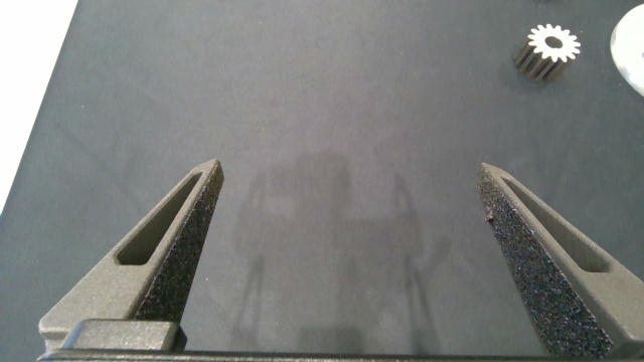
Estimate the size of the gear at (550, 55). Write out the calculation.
Actual span ≈ 4.0 cm
Edges: (527, 36), (565, 67)
Span in the image = √((565 − 527)² + (67 − 36)²) = 49 px
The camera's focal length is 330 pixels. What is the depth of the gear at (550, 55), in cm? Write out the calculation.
Depth = focal length × actual span / span in the image = 330 × 4.0 / 49 = 26.9 cm
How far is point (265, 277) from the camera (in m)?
0.227
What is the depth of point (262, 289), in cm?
22.4
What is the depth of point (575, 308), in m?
0.074
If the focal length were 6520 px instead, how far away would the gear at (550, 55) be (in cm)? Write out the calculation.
Depth = focal length × actual span / span in the image = 6520 × 4.0 / 49 = 532.2 cm
